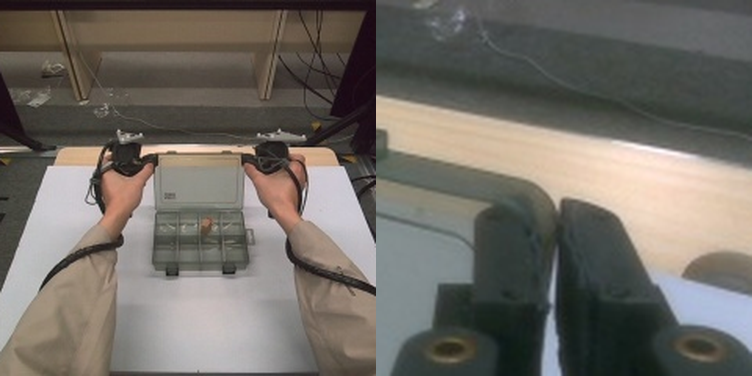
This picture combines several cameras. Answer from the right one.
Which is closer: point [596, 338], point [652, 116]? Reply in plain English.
Comparing point [596, 338] and point [652, 116], the smaller distance from the camera belongs to point [596, 338].
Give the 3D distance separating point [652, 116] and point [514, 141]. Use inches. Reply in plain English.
The Euclidean distance from point [652, 116] to point [514, 141] measures 42.1 inches.
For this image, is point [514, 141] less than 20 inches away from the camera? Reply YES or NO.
YES
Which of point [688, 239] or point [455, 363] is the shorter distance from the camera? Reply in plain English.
Of point [688, 239] and point [455, 363], nearest the camera position is point [455, 363].
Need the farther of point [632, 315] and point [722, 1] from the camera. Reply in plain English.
From the camera's viewpoint, the farther of point [632, 315] and point [722, 1] is point [722, 1].
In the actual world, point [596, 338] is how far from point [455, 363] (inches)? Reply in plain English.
Measured point to point, point [596, 338] and point [455, 363] are 0.8 inches apart.
